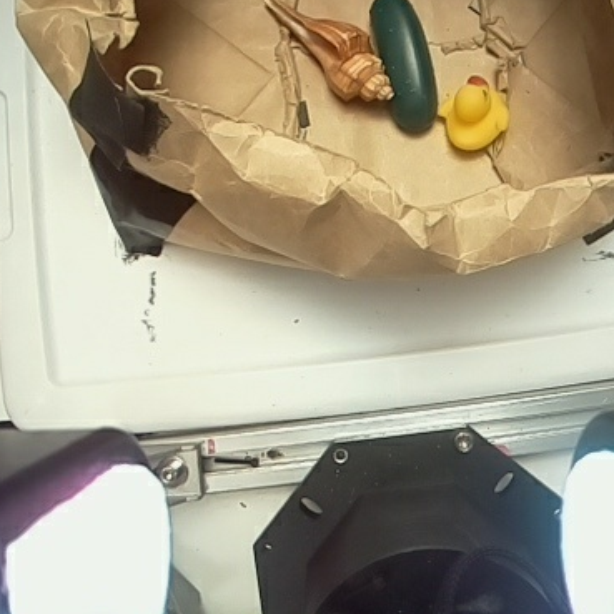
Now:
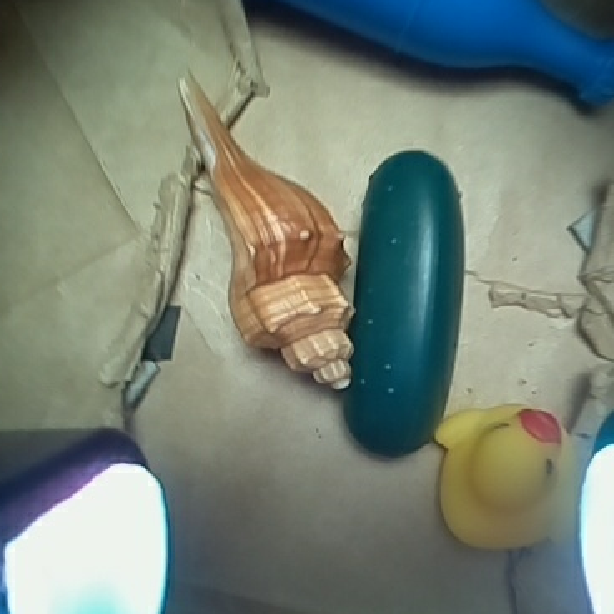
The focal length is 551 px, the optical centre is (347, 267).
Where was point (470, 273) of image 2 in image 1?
[429, 43]
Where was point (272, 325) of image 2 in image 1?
[354, 76]
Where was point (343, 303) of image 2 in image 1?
[379, 61]
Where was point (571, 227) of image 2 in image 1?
[469, 6]
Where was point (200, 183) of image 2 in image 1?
[292, 44]
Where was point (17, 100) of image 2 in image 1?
[191, 35]
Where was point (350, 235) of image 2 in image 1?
[370, 37]
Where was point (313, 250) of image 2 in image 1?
[359, 42]
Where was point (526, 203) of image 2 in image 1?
[444, 2]
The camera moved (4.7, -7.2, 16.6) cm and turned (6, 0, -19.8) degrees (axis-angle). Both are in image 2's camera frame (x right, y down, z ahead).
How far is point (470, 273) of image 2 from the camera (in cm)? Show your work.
Match in image 1: (429, 43)
Lens distortion: small
Corrected for the turn = (429, 43) rotated by (-6, 0, 19.8) degrees = (485, 146)
Parallax in y = 146 − 273 = -127 px
Pixels from centre = 146 − 267 = -121 px
Depth = (focal length × move down − pixels from centre × move ahead) ÷ parallax = (551 × (-7.2) − (-121) × 16.6) ÷ (-127) = (-3967.2 − (-2008.6)) ÷ (-127) = -1958.6 ÷ (-127) = 15.4 cm
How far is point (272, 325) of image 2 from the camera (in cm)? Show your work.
Match in image 1: (354, 76)
Lens distortion: small
Corrected for the turn = (354, 76) rotated by (-6, 0, 19.8) degrees = (407, 151)
Parallax in y = 151 − 325 = -174 px
Pixels from centre = 151 − 267 = -116 px
Depth = (focal length × move down − pixels from centre × move ahead) ÷ parallax = (551 × (-7.2) − (-116) × 16.6) ÷ (-174) = (-3967.2 − (-1925.6)) ÷ (-174) = -2041.6 ÷ (-174) = 11.7 cm
